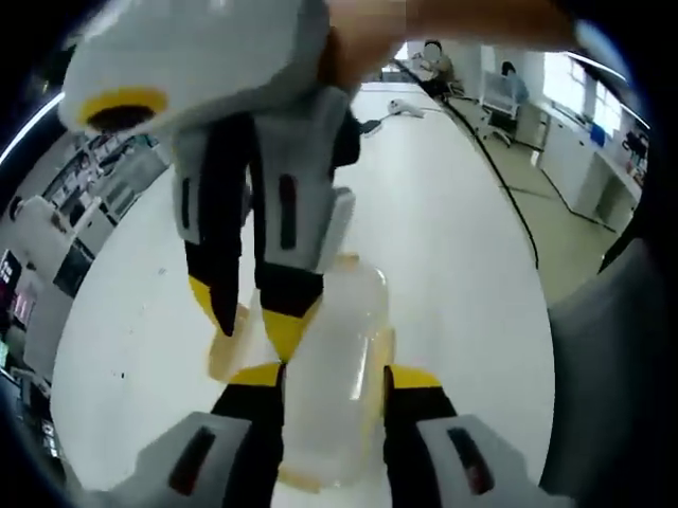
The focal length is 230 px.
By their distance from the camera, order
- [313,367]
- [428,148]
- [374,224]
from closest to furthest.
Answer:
[313,367] < [374,224] < [428,148]

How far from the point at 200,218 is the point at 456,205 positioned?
33.3 cm

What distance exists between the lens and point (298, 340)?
0.101 m

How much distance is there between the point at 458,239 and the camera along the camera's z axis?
264 mm

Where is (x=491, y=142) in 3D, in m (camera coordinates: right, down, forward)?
(2.089, -1.616, 2.146)

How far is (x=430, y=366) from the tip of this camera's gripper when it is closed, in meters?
0.119

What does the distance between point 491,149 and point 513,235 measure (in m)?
2.786

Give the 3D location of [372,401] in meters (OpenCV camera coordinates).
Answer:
(0.033, 0.126, 0.172)

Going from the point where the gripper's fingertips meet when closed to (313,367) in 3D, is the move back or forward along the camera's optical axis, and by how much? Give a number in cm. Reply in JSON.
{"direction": "forward", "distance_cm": 7.6}

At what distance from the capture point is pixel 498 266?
23.0 cm

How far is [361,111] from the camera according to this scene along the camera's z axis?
64.8 cm

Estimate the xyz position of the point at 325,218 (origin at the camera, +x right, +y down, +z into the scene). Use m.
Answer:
(-0.003, -0.014, 0.072)

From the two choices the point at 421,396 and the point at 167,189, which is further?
the point at 167,189

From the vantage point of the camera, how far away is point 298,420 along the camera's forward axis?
169 millimetres

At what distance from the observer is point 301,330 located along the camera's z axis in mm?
97

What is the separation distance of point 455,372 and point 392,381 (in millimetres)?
135

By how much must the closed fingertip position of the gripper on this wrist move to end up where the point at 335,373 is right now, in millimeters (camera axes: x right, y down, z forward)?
(2, 54, 69)

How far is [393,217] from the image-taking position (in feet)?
0.996

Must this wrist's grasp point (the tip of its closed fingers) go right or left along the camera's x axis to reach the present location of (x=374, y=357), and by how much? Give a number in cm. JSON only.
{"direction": "right", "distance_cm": 3.9}

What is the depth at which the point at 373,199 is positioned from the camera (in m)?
0.334

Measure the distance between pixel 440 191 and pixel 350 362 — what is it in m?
0.296

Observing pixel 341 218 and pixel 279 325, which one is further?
pixel 279 325

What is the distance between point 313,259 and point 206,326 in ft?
0.792

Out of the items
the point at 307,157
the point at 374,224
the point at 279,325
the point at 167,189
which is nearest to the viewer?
the point at 307,157

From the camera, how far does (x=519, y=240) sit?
24.6 centimetres

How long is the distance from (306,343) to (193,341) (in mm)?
155

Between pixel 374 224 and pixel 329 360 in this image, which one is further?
pixel 374 224
